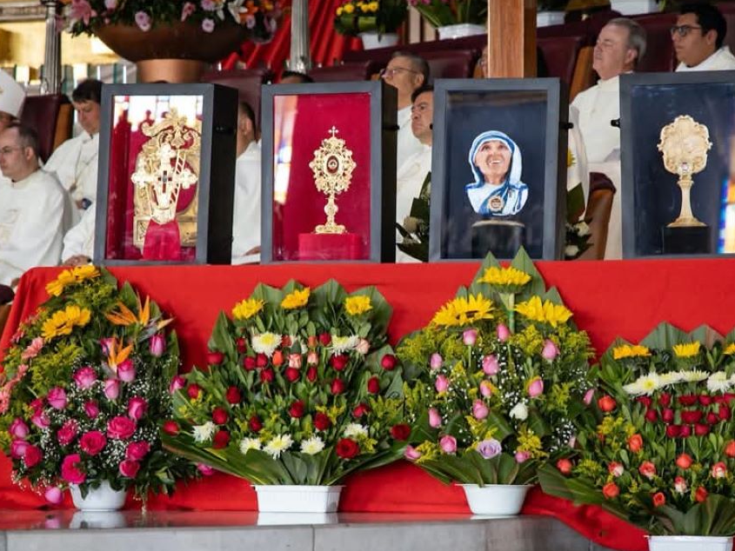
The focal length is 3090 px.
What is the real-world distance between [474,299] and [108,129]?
1.09m

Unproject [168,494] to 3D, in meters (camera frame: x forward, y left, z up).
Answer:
(6.35, 0.41, -0.45)

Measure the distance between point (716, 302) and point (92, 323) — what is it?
4.26 ft

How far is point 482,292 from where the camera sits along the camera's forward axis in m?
6.03

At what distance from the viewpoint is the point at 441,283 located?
6213 millimetres

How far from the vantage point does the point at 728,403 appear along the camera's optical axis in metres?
5.70

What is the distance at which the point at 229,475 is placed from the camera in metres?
6.40

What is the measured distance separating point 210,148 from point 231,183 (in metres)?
0.14

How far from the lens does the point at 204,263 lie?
6.57 m

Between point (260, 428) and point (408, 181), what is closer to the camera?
point (260, 428)

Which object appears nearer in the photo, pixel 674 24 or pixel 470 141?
pixel 470 141

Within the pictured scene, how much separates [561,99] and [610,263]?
41 cm

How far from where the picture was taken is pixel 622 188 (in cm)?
623

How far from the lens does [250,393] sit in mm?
6089

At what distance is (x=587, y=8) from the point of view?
13987 millimetres

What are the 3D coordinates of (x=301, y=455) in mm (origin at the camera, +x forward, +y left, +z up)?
(6062, 130, -354)

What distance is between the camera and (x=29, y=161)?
36.5 feet

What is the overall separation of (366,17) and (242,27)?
3.49 meters

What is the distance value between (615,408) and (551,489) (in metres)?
0.23

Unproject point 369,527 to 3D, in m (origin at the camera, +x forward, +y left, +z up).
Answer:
(5.61, 0.00, -0.46)
